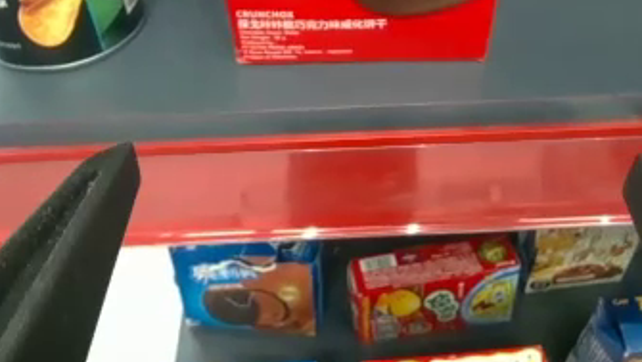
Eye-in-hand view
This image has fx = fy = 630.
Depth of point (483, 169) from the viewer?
22 centimeters.

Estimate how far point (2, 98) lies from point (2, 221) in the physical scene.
4 centimeters.

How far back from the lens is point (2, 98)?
22 centimeters.

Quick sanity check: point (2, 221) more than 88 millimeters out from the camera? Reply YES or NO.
YES.

